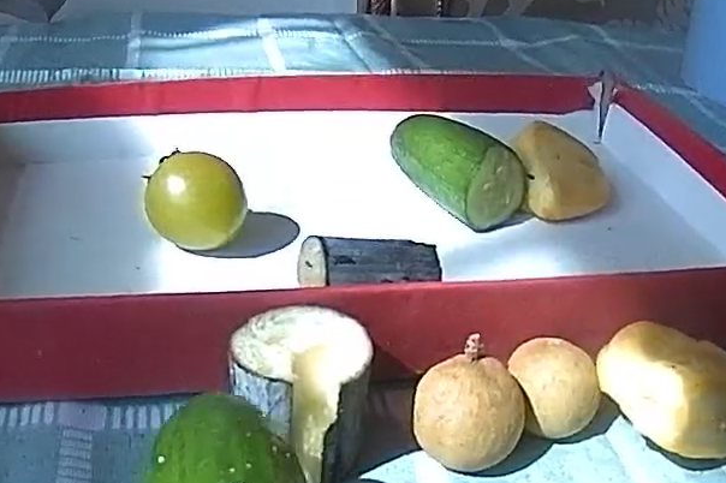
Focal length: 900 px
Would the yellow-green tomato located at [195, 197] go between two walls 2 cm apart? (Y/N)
N.
